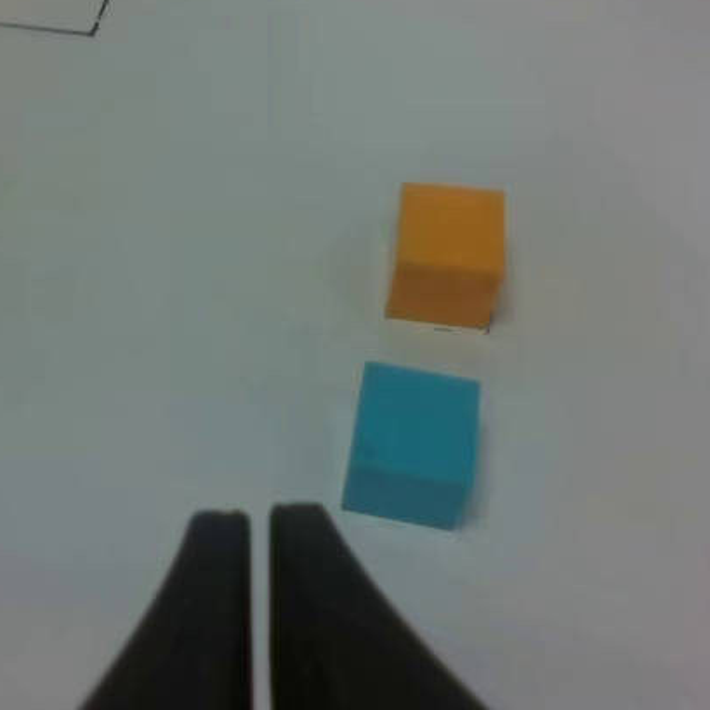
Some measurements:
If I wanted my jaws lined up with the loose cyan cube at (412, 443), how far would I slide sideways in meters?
0.065 right
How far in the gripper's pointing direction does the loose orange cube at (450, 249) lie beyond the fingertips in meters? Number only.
0.274
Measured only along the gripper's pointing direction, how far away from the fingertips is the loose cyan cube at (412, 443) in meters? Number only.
0.207
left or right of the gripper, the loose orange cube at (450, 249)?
right
